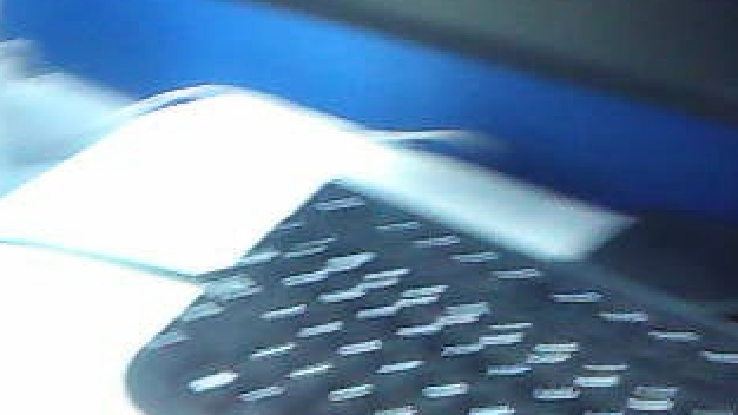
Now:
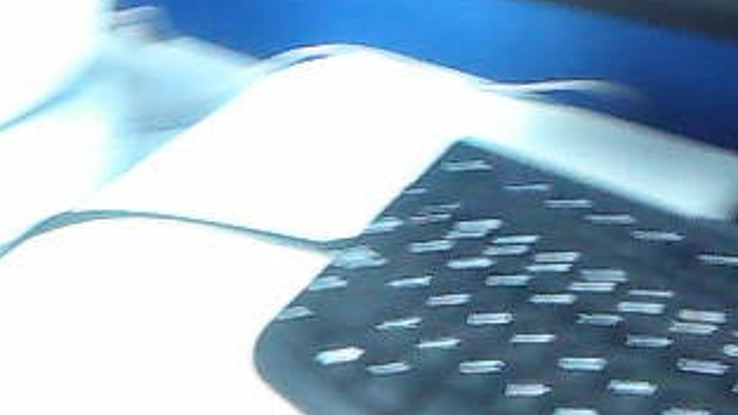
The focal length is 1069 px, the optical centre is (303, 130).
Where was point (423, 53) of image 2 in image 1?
[298, 98]
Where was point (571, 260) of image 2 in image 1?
[437, 294]
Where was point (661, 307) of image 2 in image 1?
[520, 338]
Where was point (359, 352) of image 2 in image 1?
[232, 377]
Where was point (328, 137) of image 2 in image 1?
[204, 174]
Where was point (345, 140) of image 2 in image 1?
[220, 177]
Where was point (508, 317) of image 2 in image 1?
[376, 345]
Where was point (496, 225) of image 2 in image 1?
[366, 259]
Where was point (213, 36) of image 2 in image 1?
[88, 73]
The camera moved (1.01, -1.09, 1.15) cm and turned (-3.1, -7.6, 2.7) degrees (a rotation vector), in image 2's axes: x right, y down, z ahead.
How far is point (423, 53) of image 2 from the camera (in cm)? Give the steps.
Same point in image 1: (298, 98)
Lens distortion: small
Corrected for the turn = (298, 98) rotated by (3.1, 7.6, -2.7) degrees = (438, 36)
Disparity in y = 36 - 53 = -17 px
Pixels from centre = 36 - 130 = -94 px
Depth = (focal length * move down - pixels from centre * move ahead) / disparity = (1069 * (-1.09) - (-94) * 1.15) / (-17) = (-1165.21 - (-108.1)) / (-17) = -1057.11 / (-17) = 62.2 cm
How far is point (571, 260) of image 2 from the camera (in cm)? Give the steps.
Same point in image 1: (437, 294)
Lens distortion: small
Corrected for the turn = (437, 294) rotated by (3.1, 7.6, -2.7) degrees = (589, 229)
Disparity in y = 229 - 260 = -31 px
Pixels from centre = 229 - 130 = 99 px
Depth = (focal length * move down - pixels from centre * move ahead) / disparity = (1069 * (-1.09) - 99 * 1.15) / (-31) = (-1165.21 - 113.85) / (-31) = -1279.06 / (-31) = 41.3 cm
